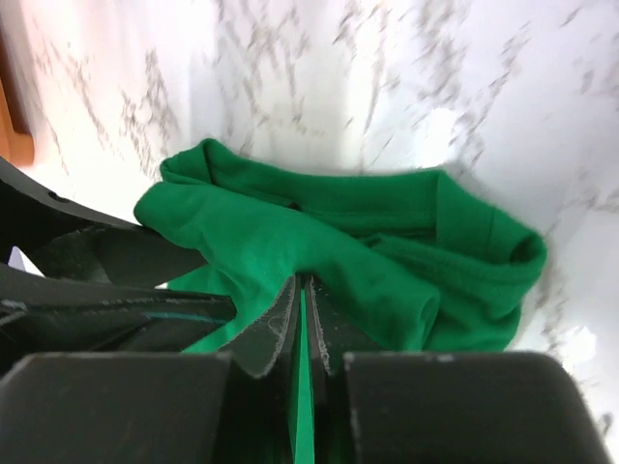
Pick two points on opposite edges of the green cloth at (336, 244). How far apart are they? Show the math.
Physical size ~ 15.5 cm
Edges: (181, 245), (543, 244)
Size in pixels = sqrt((543 - 181)**2 + (245 - 244)**2) = 362 px
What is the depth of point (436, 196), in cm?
13.9
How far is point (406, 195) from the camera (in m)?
0.147
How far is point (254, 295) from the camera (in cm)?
17.8
